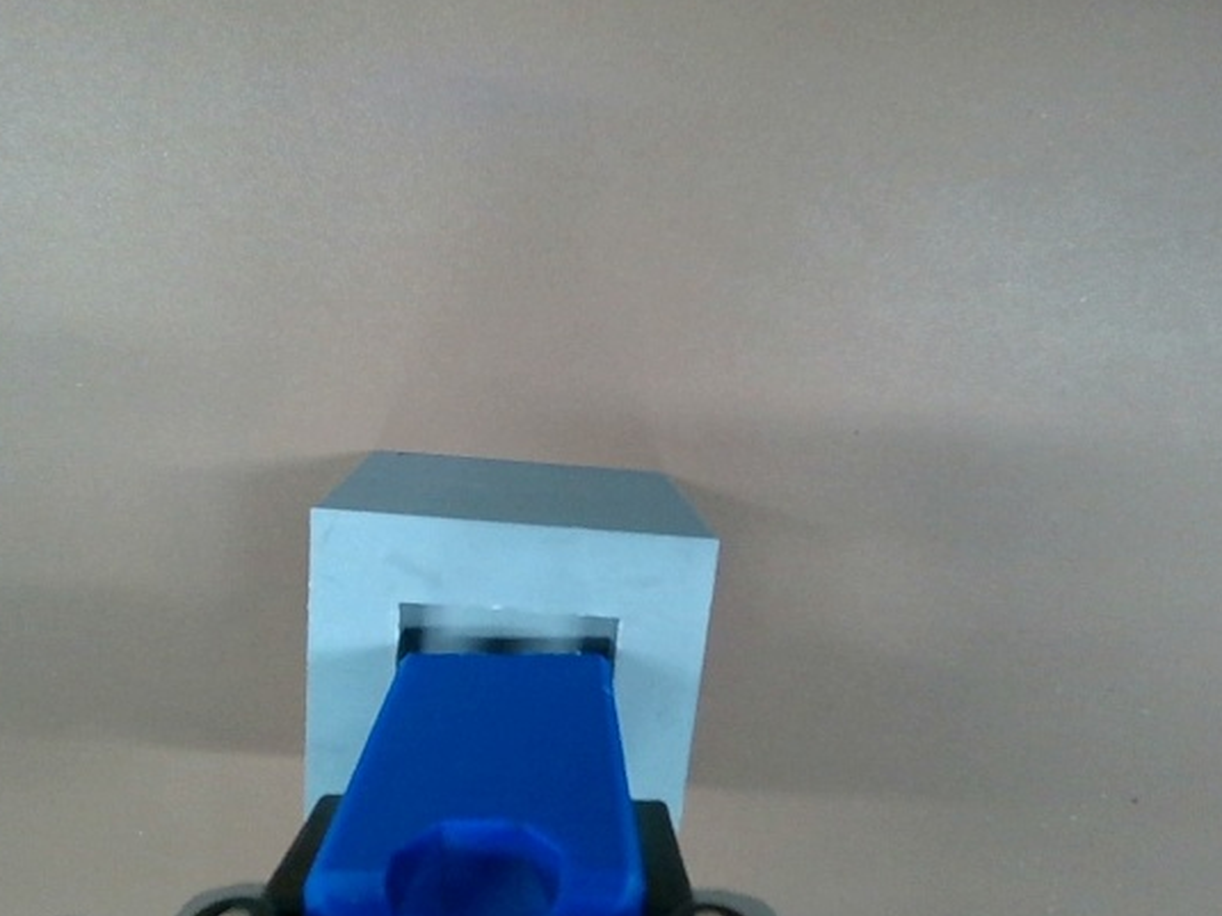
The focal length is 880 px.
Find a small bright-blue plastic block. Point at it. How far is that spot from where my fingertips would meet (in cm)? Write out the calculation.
Where the fingertips would meet: at (505, 824), depth ~ 15.5 cm
Small bright-blue plastic block: at (476, 887), depth ~ 13.0 cm
Forward = object depth - fingertip depth = 13.0 - 15.5 = -2.5 cm
Right of the fingertips ~ -0.3 cm
Down from the fingertips ~ 0.1 cm
Total distance = sqrt(forward**2 + right**2 + down**2) = sqrt((-2.5)**2 + (-0.3)**2 + 0.1**2) = 2.5 cm
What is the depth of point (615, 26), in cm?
24.2
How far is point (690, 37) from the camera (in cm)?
24.4
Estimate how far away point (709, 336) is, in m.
0.263
